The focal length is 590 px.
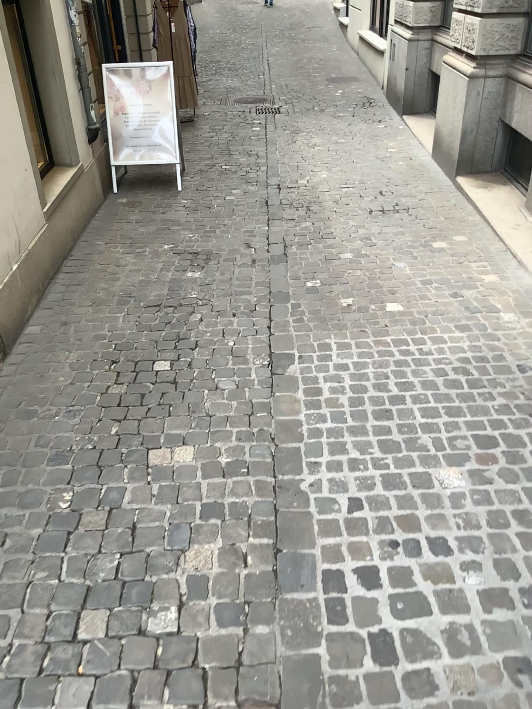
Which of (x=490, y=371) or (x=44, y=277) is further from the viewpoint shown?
(x=44, y=277)

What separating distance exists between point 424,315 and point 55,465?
2117 millimetres

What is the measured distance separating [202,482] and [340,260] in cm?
228

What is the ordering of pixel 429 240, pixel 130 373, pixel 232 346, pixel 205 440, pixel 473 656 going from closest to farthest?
1. pixel 473 656
2. pixel 205 440
3. pixel 130 373
4. pixel 232 346
5. pixel 429 240

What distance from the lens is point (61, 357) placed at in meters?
3.08

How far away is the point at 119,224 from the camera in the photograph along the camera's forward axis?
4.80m

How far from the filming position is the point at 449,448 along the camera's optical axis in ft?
7.81

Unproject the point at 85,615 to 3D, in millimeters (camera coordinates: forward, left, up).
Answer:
(1789, 543, -813)

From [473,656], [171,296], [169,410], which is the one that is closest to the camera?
[473,656]

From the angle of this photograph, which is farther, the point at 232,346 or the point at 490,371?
the point at 232,346

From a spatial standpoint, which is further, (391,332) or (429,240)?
(429,240)

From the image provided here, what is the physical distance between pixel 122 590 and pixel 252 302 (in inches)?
80.8

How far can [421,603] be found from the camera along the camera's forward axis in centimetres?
179

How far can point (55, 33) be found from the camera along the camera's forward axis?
4309 millimetres

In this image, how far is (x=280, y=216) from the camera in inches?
194

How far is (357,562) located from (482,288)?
2.27 metres

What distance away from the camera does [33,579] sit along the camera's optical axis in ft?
6.23

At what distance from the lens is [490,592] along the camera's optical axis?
181 centimetres

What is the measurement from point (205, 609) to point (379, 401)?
49.6 inches

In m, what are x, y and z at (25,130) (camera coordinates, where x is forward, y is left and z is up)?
(3.78, 1.54, 1.39)

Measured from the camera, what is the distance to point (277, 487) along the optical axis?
2.25 metres

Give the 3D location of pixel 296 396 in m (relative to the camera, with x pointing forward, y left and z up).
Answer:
(2.75, -0.15, -0.23)

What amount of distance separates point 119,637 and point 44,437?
104 centimetres
